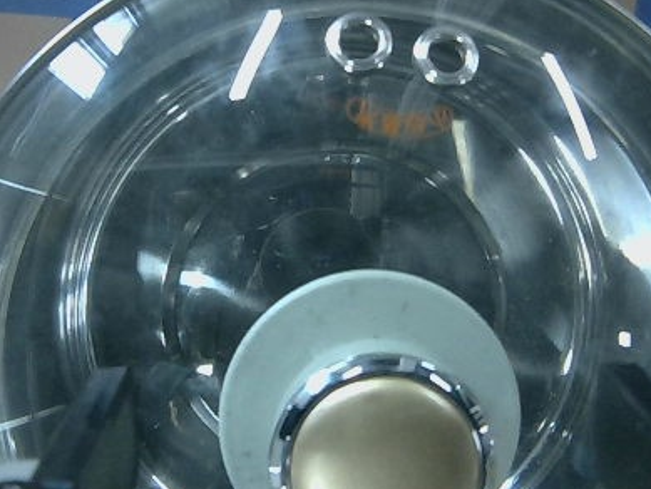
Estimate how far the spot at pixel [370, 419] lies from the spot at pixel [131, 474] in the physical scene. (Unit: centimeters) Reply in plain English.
Straight-line distance, the spot at pixel [131, 474] to the spot at pixel [370, 419]: 4.6 cm.
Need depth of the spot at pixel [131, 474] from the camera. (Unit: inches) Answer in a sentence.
Relative to the camera, the spot at pixel [131, 474] sits at a depth of 5.7 in.
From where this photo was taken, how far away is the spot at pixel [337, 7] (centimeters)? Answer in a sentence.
The camera sees the spot at pixel [337, 7] at a depth of 20.8 cm.
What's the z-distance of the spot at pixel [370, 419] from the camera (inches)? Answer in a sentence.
From where the picture was taken, the spot at pixel [370, 419] is about 6.1 in away.
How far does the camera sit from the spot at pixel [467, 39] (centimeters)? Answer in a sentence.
The distance between the lens and the spot at pixel [467, 39] is 21.1 cm.
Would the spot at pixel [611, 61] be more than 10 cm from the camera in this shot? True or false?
True.
